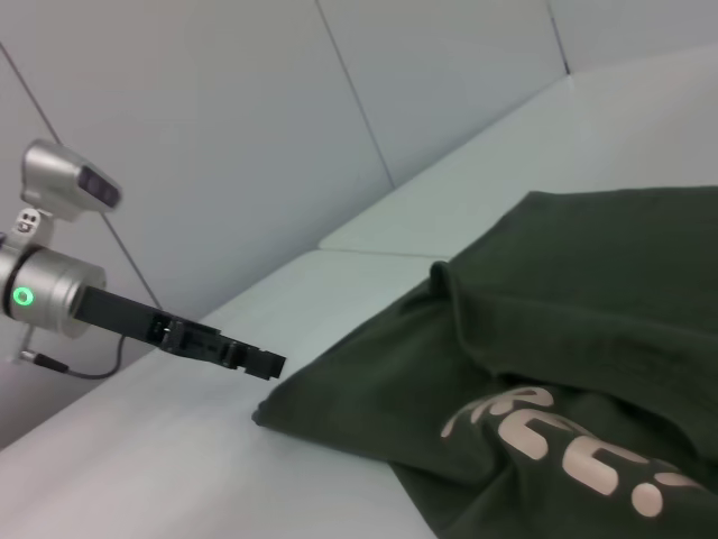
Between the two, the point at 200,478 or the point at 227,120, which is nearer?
the point at 200,478

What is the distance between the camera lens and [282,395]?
1.840 feet

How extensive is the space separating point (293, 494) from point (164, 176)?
0.552 meters

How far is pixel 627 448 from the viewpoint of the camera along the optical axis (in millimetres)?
354

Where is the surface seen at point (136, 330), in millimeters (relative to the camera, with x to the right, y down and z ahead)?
(-163, 42, 483)

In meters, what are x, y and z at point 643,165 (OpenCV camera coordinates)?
(0.288, -0.110, 0.713)

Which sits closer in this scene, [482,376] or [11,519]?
[482,376]

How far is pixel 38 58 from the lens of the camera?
795 mm

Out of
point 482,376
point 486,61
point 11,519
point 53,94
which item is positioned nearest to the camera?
point 482,376

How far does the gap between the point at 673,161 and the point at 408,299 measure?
0.308 meters

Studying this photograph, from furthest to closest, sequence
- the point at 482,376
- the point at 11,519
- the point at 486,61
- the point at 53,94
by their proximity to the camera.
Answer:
1. the point at 486,61
2. the point at 53,94
3. the point at 11,519
4. the point at 482,376

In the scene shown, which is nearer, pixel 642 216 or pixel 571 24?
pixel 642 216

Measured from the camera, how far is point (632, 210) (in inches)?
24.67

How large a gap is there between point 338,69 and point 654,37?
504mm

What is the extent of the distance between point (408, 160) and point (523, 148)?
0.198 m

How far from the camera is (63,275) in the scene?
1.582 ft

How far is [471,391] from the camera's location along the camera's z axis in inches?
18.42

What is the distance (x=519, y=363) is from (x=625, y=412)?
99mm

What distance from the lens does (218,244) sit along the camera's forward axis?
0.934 metres

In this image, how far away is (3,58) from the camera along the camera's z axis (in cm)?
77.6

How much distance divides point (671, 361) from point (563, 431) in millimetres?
101

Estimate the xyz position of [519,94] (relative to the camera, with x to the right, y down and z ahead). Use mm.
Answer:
(267, -306, 1187)

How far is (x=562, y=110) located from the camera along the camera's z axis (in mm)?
1053
